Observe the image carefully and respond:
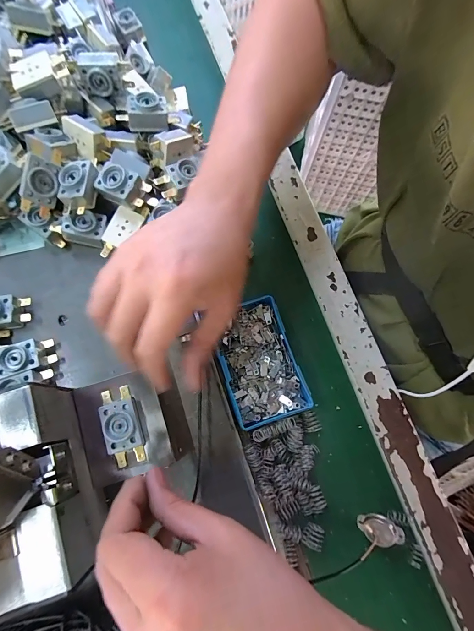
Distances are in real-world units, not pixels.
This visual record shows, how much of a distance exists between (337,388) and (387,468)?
8.5 cm

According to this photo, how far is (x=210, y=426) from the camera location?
0.881 ft

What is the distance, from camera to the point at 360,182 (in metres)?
1.055

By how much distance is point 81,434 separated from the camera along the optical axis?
233 mm

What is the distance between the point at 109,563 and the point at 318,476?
20.8cm

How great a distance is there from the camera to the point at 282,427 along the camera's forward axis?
0.917 feet

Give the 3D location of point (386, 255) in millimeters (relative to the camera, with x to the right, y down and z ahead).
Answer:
(155, -60, 347)

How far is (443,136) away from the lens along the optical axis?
247 mm

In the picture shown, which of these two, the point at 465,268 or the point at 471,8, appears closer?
the point at 471,8

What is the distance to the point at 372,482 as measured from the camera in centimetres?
28.8

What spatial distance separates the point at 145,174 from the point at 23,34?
211mm

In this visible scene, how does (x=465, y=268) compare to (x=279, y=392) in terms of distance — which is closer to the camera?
(x=465, y=268)

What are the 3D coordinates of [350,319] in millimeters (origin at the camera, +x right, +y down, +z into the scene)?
(117, 7, 336)

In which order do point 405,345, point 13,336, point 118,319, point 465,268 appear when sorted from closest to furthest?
point 118,319
point 465,268
point 13,336
point 405,345

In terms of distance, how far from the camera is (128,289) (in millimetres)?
186

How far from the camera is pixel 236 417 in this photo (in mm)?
279

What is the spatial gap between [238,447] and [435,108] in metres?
0.300

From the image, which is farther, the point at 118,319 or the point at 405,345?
the point at 405,345

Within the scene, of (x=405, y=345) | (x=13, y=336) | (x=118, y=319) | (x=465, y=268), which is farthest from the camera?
(x=405, y=345)

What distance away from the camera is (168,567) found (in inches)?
5.05

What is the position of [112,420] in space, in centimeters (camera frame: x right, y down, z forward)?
(-9.7, 8.2, 23.1)

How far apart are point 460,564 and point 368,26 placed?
0.438 m

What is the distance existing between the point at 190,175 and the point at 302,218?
0.135 metres
